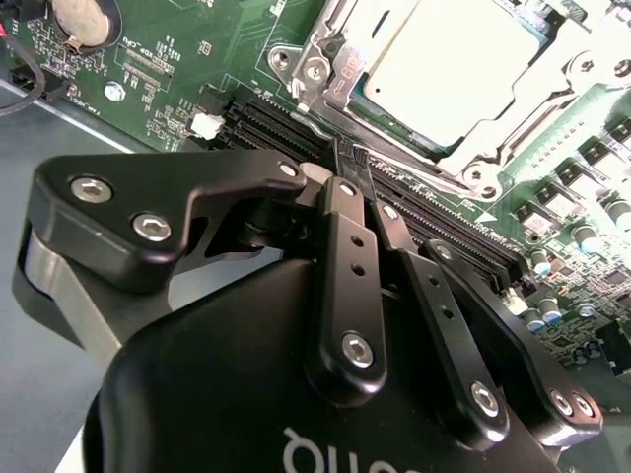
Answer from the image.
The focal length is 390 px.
I need the actual distance from the cpu at (444,69) to the socket at (330,64), not the on-screen one. Give it in centimetres. Just the number.
Answer: 3.7
The point at (496,236) and the socket at (330,64): which one is nearer to the camera?
Answer: socket at (330,64)
What is the distance between the camera and the cpu at (444,69), in centimetres? Just the number.
Answer: 12.4
Tell me which of the point at (495,354) and the point at (115,122) sits nearer to the lens.
Answer: point at (495,354)
At what distance from the camera does the point at (609,153) appear, in centimetres? Just the number.
Answer: 13.3
Quick one: depth of the point at (573,312), in centimetres? Just the number.
Answer: 19.1
